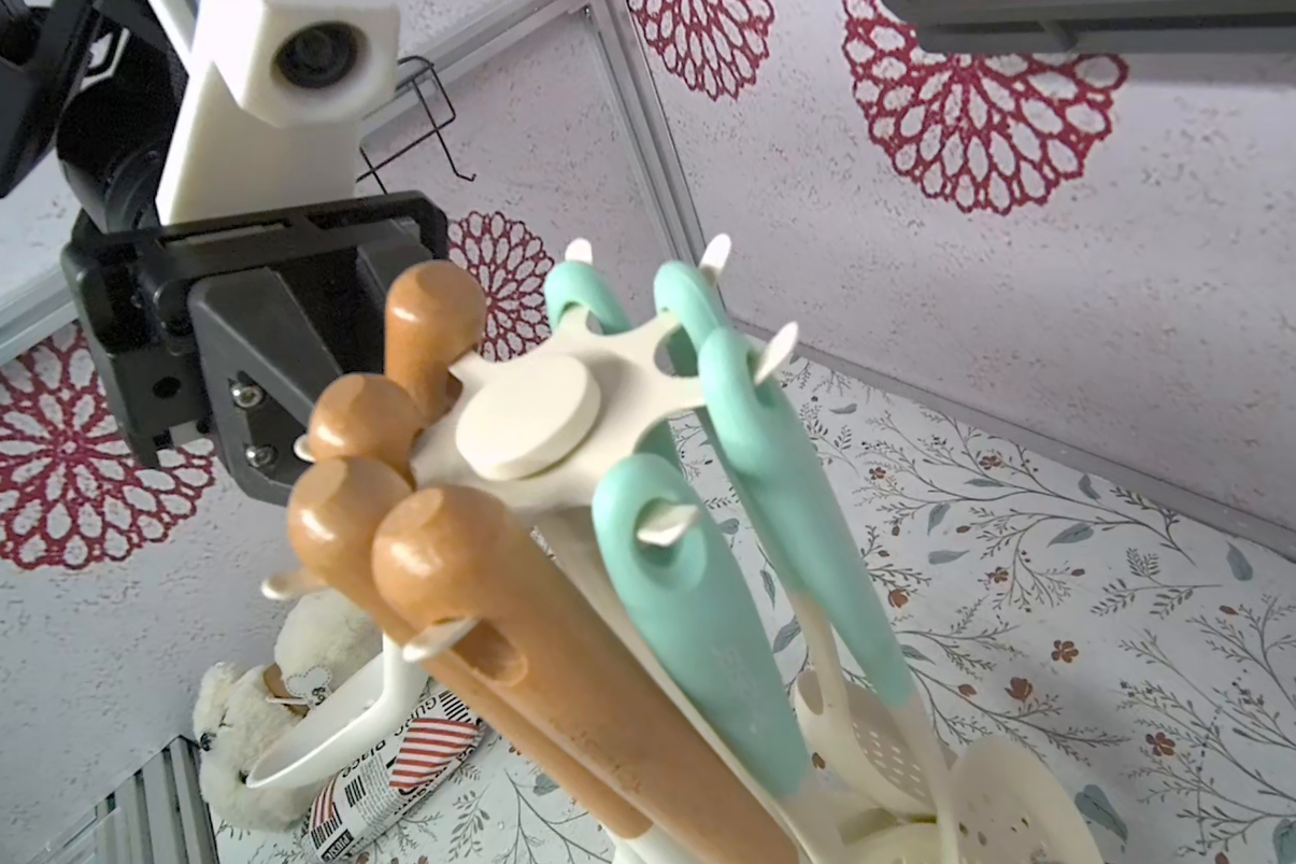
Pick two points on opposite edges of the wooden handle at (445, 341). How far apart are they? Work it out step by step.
True size: about 1.9 cm
Edges: (385, 335), (479, 345)
Apparent size = sqrt((479 - 385)^2 + (345 - 335)^2) = 95 px
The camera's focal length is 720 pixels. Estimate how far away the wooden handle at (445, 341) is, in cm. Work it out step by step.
Depth = focal length * true size / apparent size = 720 * 1.9 / 95 = 14.4 cm
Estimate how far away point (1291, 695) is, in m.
0.428
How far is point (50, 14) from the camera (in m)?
0.205
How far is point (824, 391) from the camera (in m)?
0.754
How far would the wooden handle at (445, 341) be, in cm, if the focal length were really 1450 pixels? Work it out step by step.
Depth = focal length * true size / apparent size = 1450 * 1.9 / 95 = 29.0 cm
